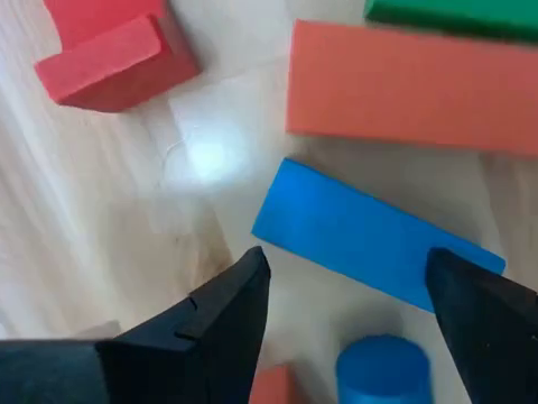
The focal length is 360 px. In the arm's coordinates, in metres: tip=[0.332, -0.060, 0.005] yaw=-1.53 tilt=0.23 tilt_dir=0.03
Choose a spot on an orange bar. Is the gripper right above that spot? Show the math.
Orange bar: pixel (444, 86)
Where the gripper would land: (347, 268)
Offset right in the image ≈ 0.022 m
Offset up in the image ≈ 0.049 m
Image right, in the arm's axes = (cos(yaw), sin(yaw)) = (cos(-1.53), sin(-1.53)) = (0.041, -0.999)
Image up, in the arm's axes = (-sin(yaw), cos(yaw)) = (0.999, 0.041)
Move = offset right * image right + offset up * image up = 0.022 * (0.041, -0.999) + 0.049 * (0.999, 0.041) = (0.050, -0.020) m
Target = tip + move = (0.332, -0.060) + (0.050, -0.020) = (0.382, -0.080) m
Length of the move = sqrt(0.050^2 + (-0.020)^2) = 0.054 m
Lined up (within 0.02 m)? 0.054 >= 0.02, so no
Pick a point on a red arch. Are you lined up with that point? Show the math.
Red arch: pixel (109, 51)
Where the gripper would land: (347, 268)
Offset right in the image ≈ -0.053 m
Offset up in the image ≈ 0.055 m
Image right, in the arm's axes = (cos(yaw), sin(yaw)) = (cos(-1.53), sin(-1.53)) = (0.041, -0.999)
Image up, in the arm's axes = (-sin(yaw), cos(yaw)) = (0.999, 0.041)
Move = offset right * image right + offset up * image up = -0.053 * (0.041, -0.999) + 0.055 * (0.999, 0.041) = (0.053, 0.055) m
Target = tip + move = (0.332, -0.060) + (0.053, 0.055) = (0.385, -0.005) m
Length of the move = sqrt(0.053^2 + 0.055^2) = 0.076 m
Lined up (within 0.02 m)? 0.076 >= 0.02, so no
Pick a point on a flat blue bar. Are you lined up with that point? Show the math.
Flat blue bar: pixel (372, 235)
Where the gripper would land: (347, 268)
Offset right in the image ≈ 0.006 m
Offset up in the image ≈ 0.012 m
Image right, in the arm's axes = (cos(yaw), sin(yaw)) = (cos(-1.53), sin(-1.53)) = (0.041, -0.999)
Image up, in the arm's axes = (-sin(yaw), cos(yaw)) = (0.999, 0.041)
Move = offset right * image right + offset up * image up = 0.006 * (0.041, -0.999) + 0.012 * (0.999, 0.041) = (0.012, -0.006) m
Target = tip + move = (0.332, -0.060) + (0.012, -0.006) = (0.344, -0.066) m
Length of the move = sqrt(0.012^2 + (-0.006)^2) = 0.013 m
Lined up (within 0.02 m)? 0.013 < 0.02, so yes
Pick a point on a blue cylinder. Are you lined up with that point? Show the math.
Blue cylinder: pixel (383, 370)
Where the gripper would land: (347, 268)
Offset right in the image ≈ 0.010 m
Offset up in the image ≈ -0.026 m
Image right, in the arm's axes = (cos(yaw), sin(yaw)) = (cos(-1.53), sin(-1.53)) = (0.041, -0.999)
Image up, in the arm's axes = (-sin(yaw), cos(yaw)) = (0.999, 0.041)
Move = offset right * image right + offset up * image up = 0.010 * (0.041, -0.999) + (-0.026) * (0.999, 0.041) = (-0.026, -0.011) m
Target = tip + move = (0.332, -0.060) + (-0.026, -0.011) = (0.306, -0.071) m
Length of the move = sqrt((-0.026)^2 + (-0.011)^2) = 0.028 m
Lined up (within 0.02 m)? 0.028 >= 0.02, so no
